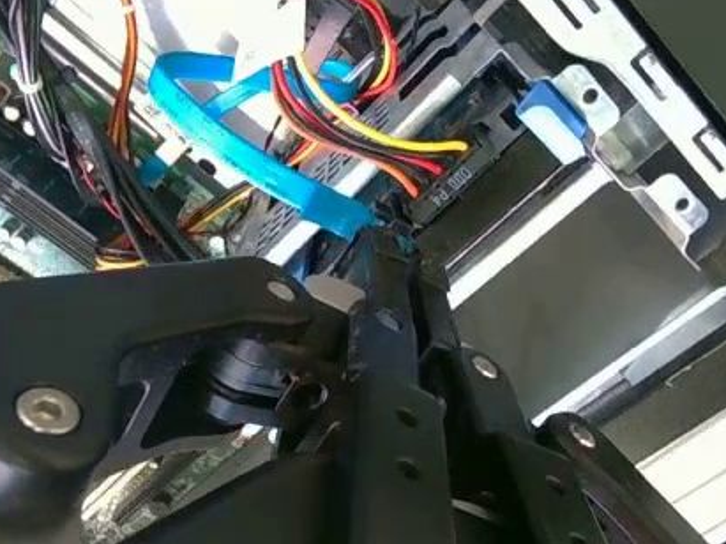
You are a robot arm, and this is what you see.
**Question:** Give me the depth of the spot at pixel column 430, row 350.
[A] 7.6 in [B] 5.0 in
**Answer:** [B] 5.0 in

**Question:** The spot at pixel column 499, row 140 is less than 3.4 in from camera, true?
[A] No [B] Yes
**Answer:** [A] No

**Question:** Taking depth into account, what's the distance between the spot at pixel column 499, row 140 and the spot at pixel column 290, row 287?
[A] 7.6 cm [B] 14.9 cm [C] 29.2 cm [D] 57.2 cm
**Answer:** [A] 7.6 cm

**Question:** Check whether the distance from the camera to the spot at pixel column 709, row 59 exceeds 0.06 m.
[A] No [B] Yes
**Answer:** [B] Yes

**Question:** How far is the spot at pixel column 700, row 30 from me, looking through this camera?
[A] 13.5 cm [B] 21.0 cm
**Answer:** [A] 13.5 cm

